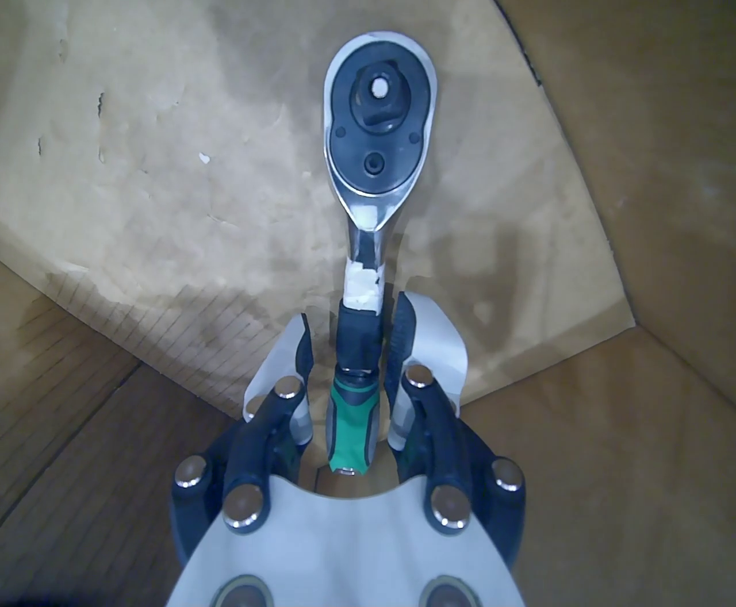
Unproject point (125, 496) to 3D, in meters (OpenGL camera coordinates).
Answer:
(-0.123, -0.101, -0.141)

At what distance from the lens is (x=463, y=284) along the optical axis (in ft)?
0.438

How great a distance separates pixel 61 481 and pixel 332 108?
0.202 metres

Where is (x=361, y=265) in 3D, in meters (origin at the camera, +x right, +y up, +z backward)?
(0.001, 0.015, -0.114)

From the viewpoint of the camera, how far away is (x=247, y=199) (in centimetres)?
11.5

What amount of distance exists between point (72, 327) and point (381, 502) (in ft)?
0.651

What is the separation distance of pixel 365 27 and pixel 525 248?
10.4 cm

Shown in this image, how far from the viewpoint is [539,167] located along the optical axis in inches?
4.09

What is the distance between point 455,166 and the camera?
105mm

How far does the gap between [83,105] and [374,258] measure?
0.417 ft

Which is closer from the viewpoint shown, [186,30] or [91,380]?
[186,30]

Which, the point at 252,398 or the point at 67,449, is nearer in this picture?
the point at 252,398

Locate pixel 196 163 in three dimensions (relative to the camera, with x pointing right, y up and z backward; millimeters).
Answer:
(-64, 56, -108)

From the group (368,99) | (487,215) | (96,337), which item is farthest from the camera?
(96,337)

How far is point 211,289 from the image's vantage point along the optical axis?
0.461 ft

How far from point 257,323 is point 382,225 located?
89 mm

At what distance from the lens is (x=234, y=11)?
0.081m

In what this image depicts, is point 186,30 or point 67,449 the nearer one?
point 186,30

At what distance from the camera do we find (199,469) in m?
0.069

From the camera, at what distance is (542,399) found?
0.511 ft

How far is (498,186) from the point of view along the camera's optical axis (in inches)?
4.27

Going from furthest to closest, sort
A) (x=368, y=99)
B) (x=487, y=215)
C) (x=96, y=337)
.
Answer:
(x=96, y=337) → (x=487, y=215) → (x=368, y=99)

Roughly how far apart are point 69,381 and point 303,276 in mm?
141
